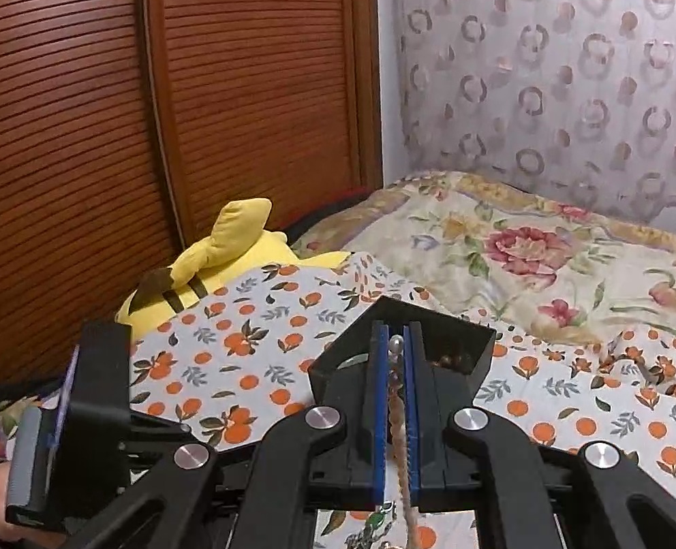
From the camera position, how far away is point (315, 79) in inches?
47.15

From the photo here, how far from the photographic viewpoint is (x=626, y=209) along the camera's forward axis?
172.1 cm

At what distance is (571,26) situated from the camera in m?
1.481

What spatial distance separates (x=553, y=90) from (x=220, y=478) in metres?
2.147

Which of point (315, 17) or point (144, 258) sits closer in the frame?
point (144, 258)

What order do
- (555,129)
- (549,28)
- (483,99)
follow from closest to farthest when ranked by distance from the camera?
1. (549,28)
2. (555,129)
3. (483,99)

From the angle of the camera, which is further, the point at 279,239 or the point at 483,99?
the point at 483,99

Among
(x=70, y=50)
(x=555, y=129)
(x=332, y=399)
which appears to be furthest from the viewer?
(x=555, y=129)

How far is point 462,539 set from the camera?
26.3 centimetres

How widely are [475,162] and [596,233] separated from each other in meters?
1.136

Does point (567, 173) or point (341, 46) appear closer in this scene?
point (341, 46)

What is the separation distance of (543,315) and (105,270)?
1022mm

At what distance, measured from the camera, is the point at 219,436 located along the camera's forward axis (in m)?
0.373

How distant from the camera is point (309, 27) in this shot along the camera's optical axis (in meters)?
1.106

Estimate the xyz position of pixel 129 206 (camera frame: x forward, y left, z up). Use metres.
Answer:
(0.908, 0.502, 0.148)

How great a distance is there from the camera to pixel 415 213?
1.289 meters

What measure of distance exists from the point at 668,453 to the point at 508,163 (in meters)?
2.022

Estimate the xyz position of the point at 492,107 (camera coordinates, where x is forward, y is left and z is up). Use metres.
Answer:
(1.946, -0.789, 0.864)

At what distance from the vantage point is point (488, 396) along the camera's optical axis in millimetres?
380

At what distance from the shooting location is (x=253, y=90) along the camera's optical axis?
3.403 feet

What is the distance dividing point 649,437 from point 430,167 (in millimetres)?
2228

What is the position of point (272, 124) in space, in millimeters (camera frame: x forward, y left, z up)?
(1133, 193, 418)

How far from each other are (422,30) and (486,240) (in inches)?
57.16
